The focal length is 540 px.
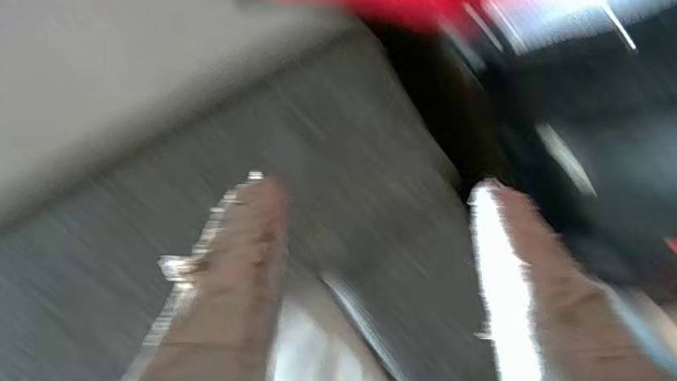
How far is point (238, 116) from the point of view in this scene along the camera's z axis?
65.5cm

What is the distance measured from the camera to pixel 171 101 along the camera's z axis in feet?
2.101

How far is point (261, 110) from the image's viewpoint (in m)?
0.659

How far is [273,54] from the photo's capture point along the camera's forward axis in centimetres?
67.7

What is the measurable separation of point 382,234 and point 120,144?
34.1cm

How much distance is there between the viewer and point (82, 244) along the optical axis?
626 mm

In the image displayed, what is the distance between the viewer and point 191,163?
0.648m

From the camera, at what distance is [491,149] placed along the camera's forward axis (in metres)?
0.765

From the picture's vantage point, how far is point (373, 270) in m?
0.714

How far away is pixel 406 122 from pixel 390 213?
0.116 metres

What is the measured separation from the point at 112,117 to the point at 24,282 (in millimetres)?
224

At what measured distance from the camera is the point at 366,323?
0.711 m

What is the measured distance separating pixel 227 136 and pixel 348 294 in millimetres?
253

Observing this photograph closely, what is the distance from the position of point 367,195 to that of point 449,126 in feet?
0.535

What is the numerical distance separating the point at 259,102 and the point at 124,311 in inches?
11.68

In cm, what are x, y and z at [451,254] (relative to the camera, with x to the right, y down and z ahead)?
(15.2, 8.8, 73.5)

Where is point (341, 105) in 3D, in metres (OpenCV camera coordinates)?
(0.003, -0.103, 0.675)

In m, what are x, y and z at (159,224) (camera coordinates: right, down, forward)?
(-0.214, 0.041, 0.641)
